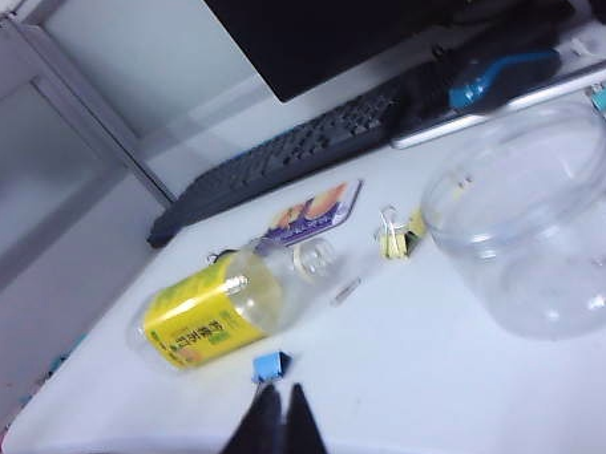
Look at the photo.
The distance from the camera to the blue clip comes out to 395 mm.
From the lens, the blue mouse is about 486 mm away.
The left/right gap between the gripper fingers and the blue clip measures 44 mm left.
